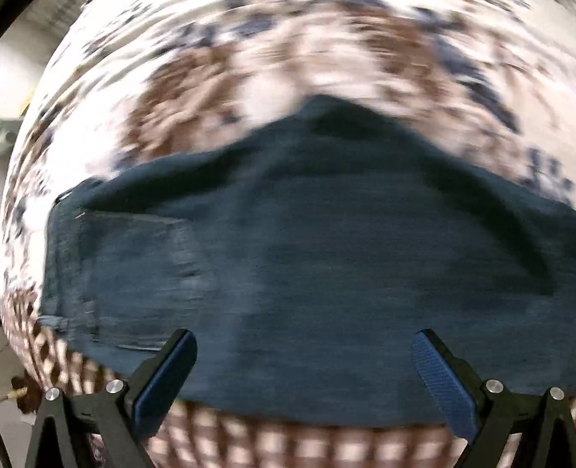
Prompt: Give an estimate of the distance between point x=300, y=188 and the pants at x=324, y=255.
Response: 4.4 centimetres

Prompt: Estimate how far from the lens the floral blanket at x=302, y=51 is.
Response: 18.4 centimetres

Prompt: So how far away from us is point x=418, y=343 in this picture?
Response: 8.6 centimetres

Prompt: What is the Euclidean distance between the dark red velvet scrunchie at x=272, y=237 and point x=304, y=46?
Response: not in view

